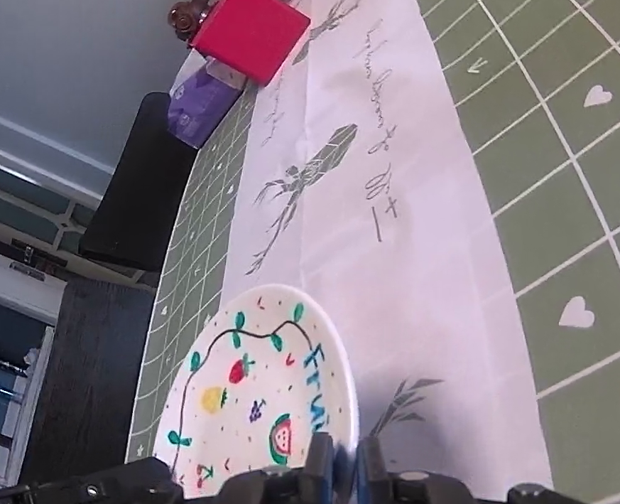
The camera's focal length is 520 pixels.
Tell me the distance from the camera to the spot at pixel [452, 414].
Around 0.208 m
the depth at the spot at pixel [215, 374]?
Around 0.221 m
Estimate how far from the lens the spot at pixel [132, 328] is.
Around 0.712 m
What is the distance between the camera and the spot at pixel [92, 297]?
Around 0.726 m
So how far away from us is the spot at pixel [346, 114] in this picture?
Around 0.440 m
